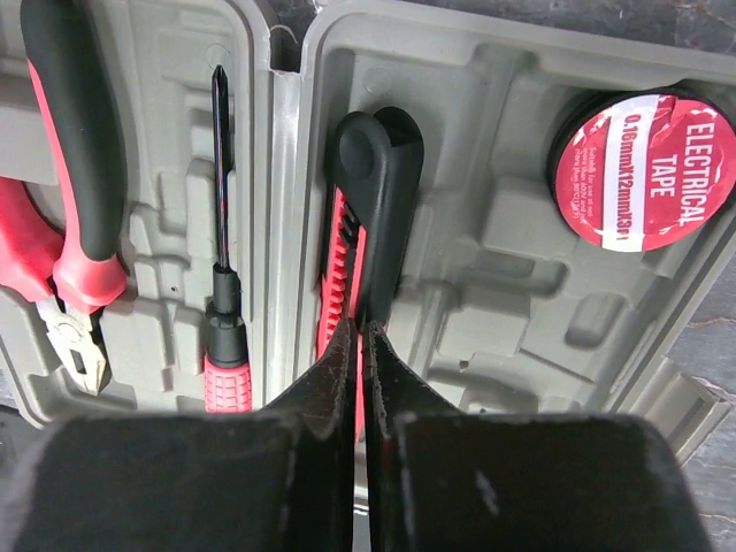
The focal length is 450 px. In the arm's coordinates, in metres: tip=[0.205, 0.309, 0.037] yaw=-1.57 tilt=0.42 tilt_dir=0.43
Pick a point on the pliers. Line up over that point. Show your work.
Pliers: pixel (73, 230)
Going straight down, the gripper lands at: (367, 306)
Offset right in the picture ≈ -0.100 m
Offset up in the picture ≈ 0.028 m
Picture right, in the arm's axes = (cos(yaw), sin(yaw)) = (cos(-1.57), sin(-1.57)) = (0.001, -1.000)
Picture up, in the arm's axes = (-sin(yaw), cos(yaw)) = (1.000, 0.001)
Move = offset right × picture right + offset up × picture up = -0.100 × (0.001, -1.000) + 0.028 × (1.000, 0.001) = (0.028, 0.100) m
Target = tip + move = (0.205, 0.309) + (0.028, 0.100) = (0.233, 0.409) m
Distance to move = √(0.028² + 0.100²) = 0.104 m
Lined up already (within 0.02 m)? 0.104 ≥ 0.02, so no
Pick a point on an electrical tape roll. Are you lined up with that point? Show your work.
Electrical tape roll: pixel (642, 169)
Going straight down, the gripper lands at: (367, 306)
Offset right in the picture ≈ 0.074 m
Offset up in the picture ≈ 0.056 m
Picture right, in the arm's axes = (cos(yaw), sin(yaw)) = (cos(-1.57), sin(-1.57)) = (0.001, -1.000)
Picture up, in the arm's axes = (-sin(yaw), cos(yaw)) = (1.000, 0.001)
Move = offset right × picture right + offset up × picture up = 0.074 × (0.001, -1.000) + 0.056 × (1.000, 0.001) = (0.056, -0.074) m
Target = tip + move = (0.205, 0.309) + (0.056, -0.074) = (0.261, 0.235) m
Distance to move = √(0.056² + (-0.074)²) = 0.093 m
Lined up (within 0.02 m)? 0.093 ≥ 0.02, so no
